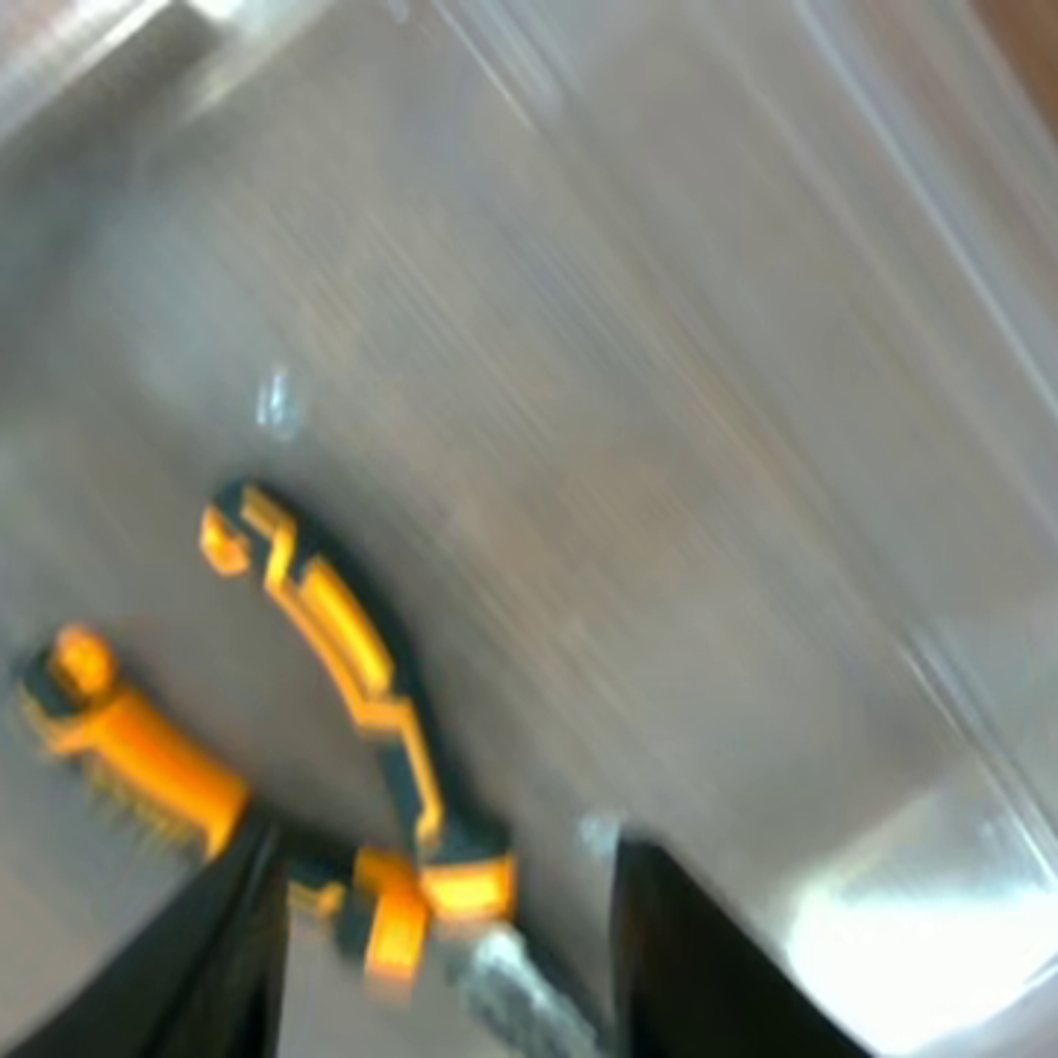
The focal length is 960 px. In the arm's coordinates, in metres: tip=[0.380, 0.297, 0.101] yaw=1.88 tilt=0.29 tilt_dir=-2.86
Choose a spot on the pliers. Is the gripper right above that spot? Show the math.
Pliers: pixel (415, 900)
Going straight down, the gripper lands at: (447, 610)
Gap right in the picture ≈ -0.007 m
Gap up in the picture ≈ -0.060 m
Picture right, in the arm's axes = (cos(yaw), sin(yaw)) = (cos(1.88), sin(1.88)) = (-0.304, 0.953)
Picture up, in the arm's axes = (-sin(yaw), cos(yaw)) = (-0.953, -0.304)
Move = gap right × picture right + gap up × picture up = -0.007 × (-0.304, 0.953) + (-0.060) × (-0.953, -0.304) = (0.059, 0.012) m
Goal = tip + move = (0.380, 0.297) + (0.059, 0.012) = (0.439, 0.309) m
Length of the move = √(0.059² + 0.012²) = 0.060 m
Lined up (within 0.02 m)? 0.060 ≥ 0.02, so no
